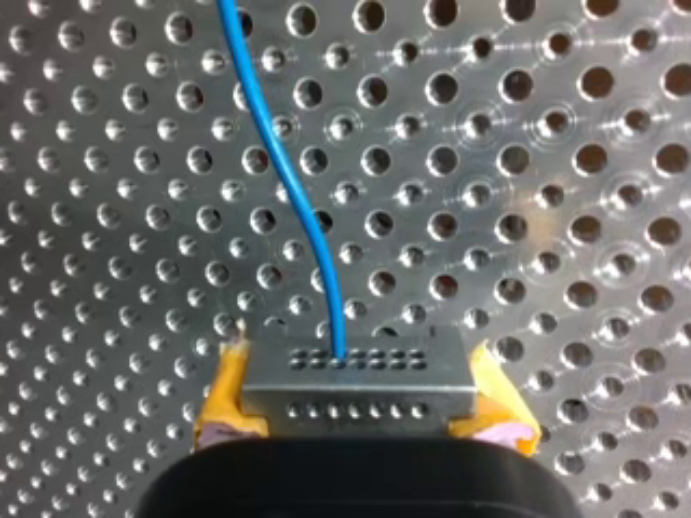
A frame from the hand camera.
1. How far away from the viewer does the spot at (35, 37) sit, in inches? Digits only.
8.6
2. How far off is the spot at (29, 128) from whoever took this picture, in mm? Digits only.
231
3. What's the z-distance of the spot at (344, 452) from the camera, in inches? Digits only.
3.2
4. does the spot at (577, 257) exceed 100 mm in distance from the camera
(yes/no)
yes
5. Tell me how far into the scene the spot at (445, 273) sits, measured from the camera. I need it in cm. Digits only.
20.3
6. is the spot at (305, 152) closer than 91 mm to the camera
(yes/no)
no
